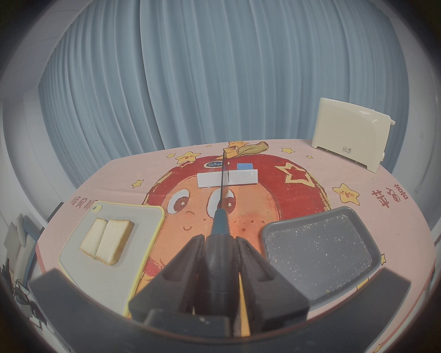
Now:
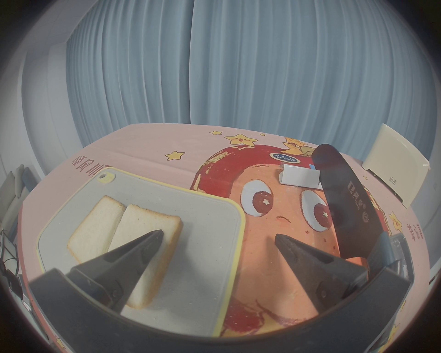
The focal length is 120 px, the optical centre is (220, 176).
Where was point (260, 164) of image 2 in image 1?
[191, 175]
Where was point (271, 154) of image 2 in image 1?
[206, 163]
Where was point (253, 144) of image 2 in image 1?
[195, 158]
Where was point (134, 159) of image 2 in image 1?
[112, 192]
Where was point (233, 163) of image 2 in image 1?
[171, 180]
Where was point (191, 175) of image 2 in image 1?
[144, 195]
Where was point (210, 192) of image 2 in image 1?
[151, 204]
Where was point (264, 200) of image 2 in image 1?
[181, 203]
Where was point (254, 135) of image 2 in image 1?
[201, 148]
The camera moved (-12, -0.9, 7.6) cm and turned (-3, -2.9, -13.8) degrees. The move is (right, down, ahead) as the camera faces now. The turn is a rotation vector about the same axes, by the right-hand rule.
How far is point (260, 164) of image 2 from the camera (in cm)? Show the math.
In image 1: (191, 175)
Lens distortion: small
Without the rotation = (191, 175) rotated by (3, 2.9, 13.8) degrees = (199, 163)
Parallax in x = 199 − 260 = -61 px
Pixels from centre = 199 − 220 = -21 px
Depth = (focal length × move right − pixels from centre × move ahead) / parallax = (120 × (-12) − (-21) × 7.6) / (-61) = (-1440 − (-159.6)) / (-61) = -1280.4 / (-61) = 21.0 cm
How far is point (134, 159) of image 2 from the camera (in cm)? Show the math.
In image 1: (112, 192)
Lens distortion: too large to triangulate
Depth by eye ≈ 20.2 cm
